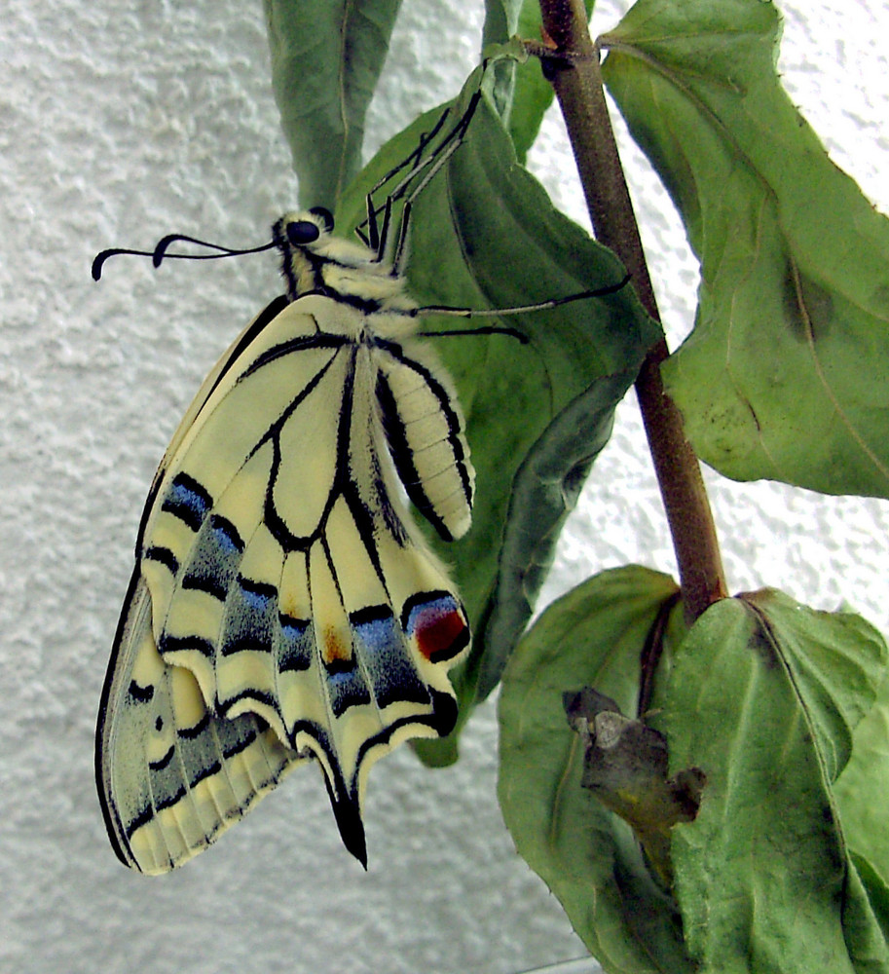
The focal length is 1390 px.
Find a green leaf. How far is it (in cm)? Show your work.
Position in the image: (508, 375)
Opposite edges: (450, 755), (474, 78)
Size in the image = √((474 − 450)² + (755 − 78)²) = 677 px
Actual size ≈ 4.7 cm
Distance = focal length × actual size ÷ size in the image = 1390 × 4.7 ÷ 677 = 9.6 cm
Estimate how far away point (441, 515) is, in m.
0.107
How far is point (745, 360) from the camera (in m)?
0.089
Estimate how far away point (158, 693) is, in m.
0.108
